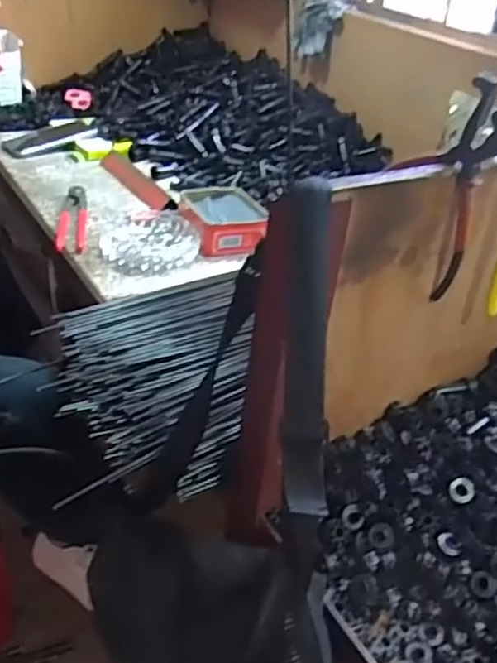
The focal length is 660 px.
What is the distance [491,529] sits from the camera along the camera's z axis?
0.533 m

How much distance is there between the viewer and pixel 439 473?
56.4 centimetres

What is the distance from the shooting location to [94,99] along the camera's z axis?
149.2 centimetres

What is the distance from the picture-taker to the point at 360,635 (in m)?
0.478

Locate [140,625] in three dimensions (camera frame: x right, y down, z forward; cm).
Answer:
(-7.9, 21.3, 49.8)

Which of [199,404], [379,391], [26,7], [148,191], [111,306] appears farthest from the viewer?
[26,7]

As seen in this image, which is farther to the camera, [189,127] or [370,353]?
[189,127]

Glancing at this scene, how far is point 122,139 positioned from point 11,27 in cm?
45.2

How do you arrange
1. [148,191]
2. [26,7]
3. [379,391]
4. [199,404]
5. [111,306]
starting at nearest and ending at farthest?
[199,404], [379,391], [111,306], [148,191], [26,7]

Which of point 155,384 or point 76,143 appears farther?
point 76,143

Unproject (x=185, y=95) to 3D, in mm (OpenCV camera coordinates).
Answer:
(-132, -495, 1373)

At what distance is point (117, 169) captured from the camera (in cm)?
116.4

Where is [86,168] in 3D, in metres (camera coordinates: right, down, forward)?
(-0.289, -0.291, 1.175)

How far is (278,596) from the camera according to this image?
1.439ft

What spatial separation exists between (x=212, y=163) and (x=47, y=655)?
3.127 feet

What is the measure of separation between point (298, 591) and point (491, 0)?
126.9 cm

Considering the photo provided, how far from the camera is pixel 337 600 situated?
50.7 centimetres

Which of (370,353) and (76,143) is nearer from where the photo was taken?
(370,353)

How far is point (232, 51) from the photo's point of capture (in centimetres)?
157.2

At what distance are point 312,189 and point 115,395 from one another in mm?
305

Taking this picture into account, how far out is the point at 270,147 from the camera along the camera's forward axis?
1218 mm

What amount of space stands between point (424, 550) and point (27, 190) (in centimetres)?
83.7

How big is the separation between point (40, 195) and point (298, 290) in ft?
2.524
